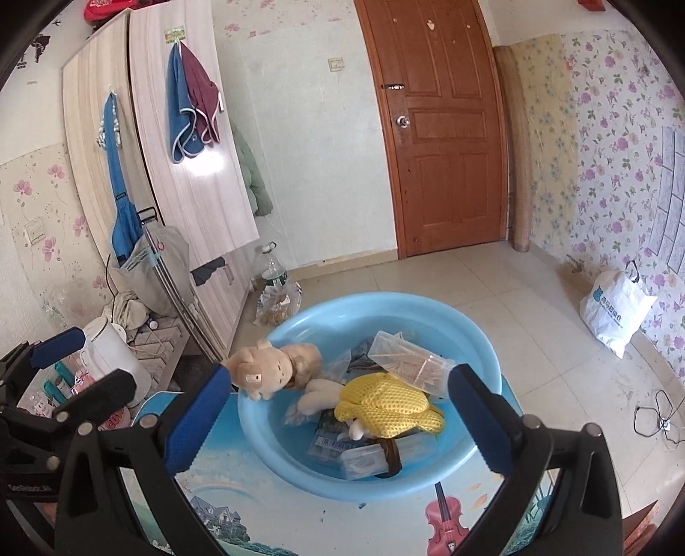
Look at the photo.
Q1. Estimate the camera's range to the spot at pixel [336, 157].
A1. 133.8 cm

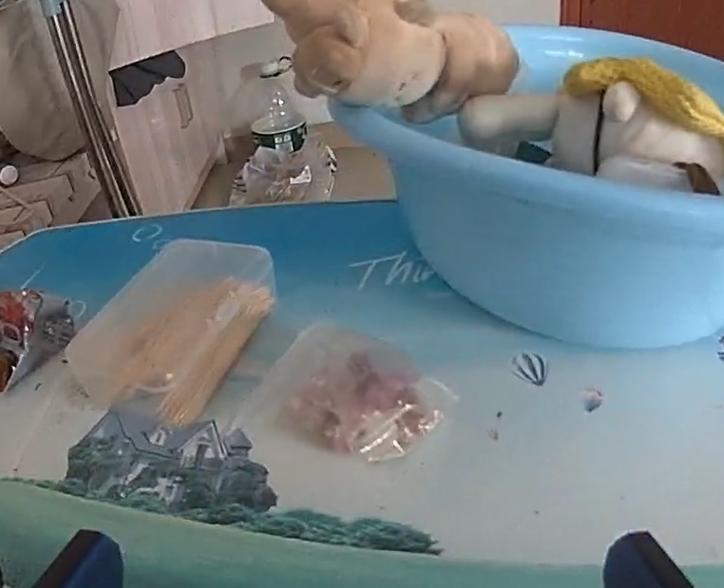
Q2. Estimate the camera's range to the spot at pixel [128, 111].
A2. 97.5 cm

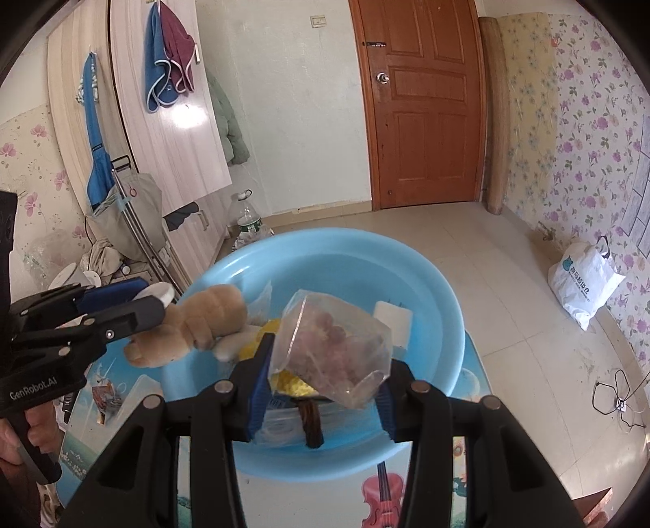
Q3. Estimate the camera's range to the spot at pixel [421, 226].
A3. 140.4 cm

